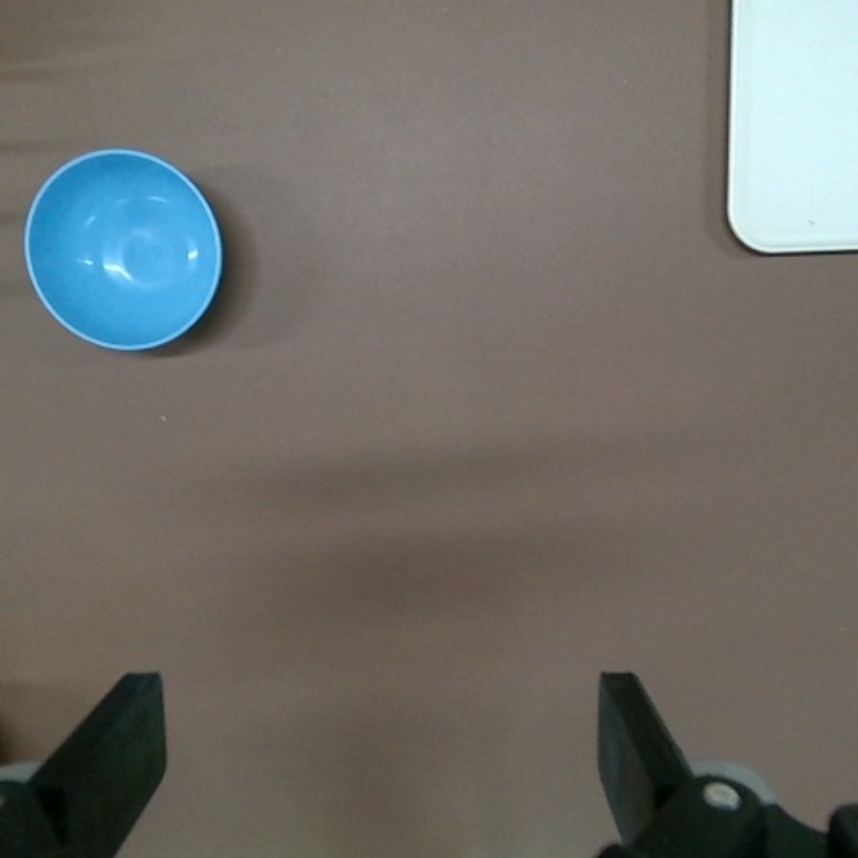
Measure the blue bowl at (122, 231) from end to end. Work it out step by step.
Physical size: about 13.5 cm
Edge pixels: (123, 151), (123, 349)
Size in the image = 349 - 151 = 198 px
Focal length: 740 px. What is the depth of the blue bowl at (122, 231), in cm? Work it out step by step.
Depth = focal length * physical size / size in the image = 740 * 13.5 / 198 = 50.5 cm
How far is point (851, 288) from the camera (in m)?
0.555
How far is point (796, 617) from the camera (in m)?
0.595
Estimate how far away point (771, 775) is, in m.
0.616
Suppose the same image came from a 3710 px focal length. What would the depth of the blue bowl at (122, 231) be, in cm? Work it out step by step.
Depth = focal length * physical size / size in the image = 3710 * 13.5 / 198 = 253.0 cm
